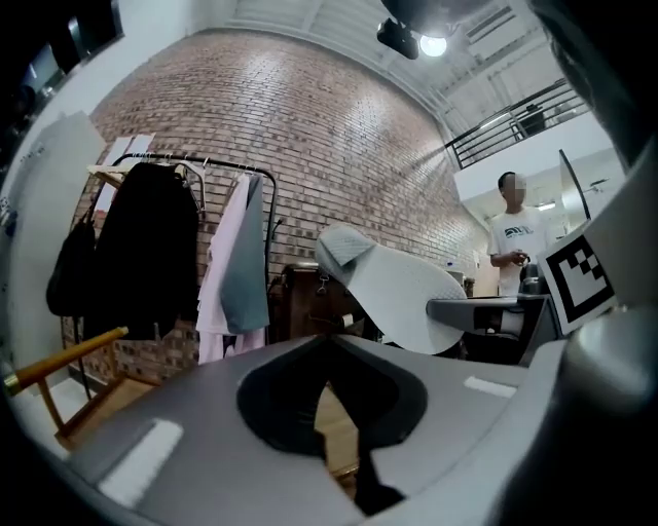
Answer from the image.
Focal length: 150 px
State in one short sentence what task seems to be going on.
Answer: The task isn't clear, but the gripper seems to be working near a clothes rack.
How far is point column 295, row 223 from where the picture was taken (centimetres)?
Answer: 94.9 centimetres, roughly.
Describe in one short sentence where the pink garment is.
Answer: The pink garment is hanging on the black clothes rack, next to a grey-blue one.
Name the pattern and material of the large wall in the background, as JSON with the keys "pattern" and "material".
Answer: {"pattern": "rows of bricks", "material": "brick"}
